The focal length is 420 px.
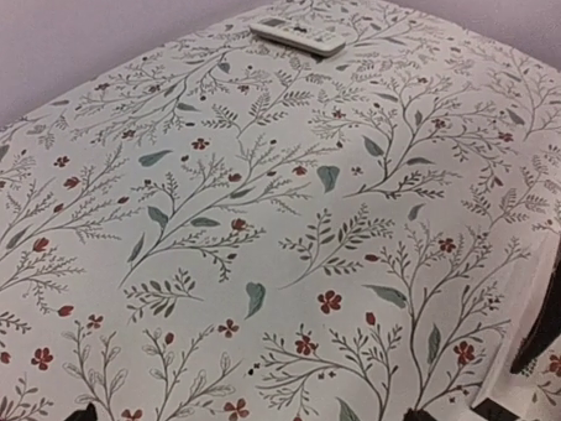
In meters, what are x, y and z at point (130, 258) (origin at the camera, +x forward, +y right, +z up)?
(0.297, -0.111, -0.035)

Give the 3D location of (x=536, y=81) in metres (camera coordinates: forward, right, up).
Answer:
(0.492, 0.355, 0.178)

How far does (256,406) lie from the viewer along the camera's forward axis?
224 millimetres

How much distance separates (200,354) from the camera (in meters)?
0.246

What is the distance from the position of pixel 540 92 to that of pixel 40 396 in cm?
61.9

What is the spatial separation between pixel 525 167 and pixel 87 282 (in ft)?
1.318

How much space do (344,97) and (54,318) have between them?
0.352 meters

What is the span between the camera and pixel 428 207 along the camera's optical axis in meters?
0.330

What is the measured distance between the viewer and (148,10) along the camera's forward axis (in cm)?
53.0

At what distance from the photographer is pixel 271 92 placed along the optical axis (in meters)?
0.451

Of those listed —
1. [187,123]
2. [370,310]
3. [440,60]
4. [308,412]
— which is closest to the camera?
[308,412]

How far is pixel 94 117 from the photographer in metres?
0.431

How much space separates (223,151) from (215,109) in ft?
0.242

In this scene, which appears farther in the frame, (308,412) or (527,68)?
(527,68)

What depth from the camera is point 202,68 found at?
496 mm

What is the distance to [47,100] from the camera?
1.566 feet

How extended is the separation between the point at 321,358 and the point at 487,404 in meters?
0.104

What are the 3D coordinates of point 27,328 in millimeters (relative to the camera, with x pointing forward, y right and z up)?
(253, -178, -83)

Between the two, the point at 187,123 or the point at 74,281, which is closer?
the point at 74,281

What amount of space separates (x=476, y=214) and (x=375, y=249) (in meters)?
0.099

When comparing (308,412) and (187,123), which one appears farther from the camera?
(187,123)

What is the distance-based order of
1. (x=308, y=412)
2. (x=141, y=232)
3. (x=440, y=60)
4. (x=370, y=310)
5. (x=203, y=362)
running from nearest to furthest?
(x=308, y=412), (x=203, y=362), (x=370, y=310), (x=141, y=232), (x=440, y=60)

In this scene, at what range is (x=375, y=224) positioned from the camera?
318 millimetres
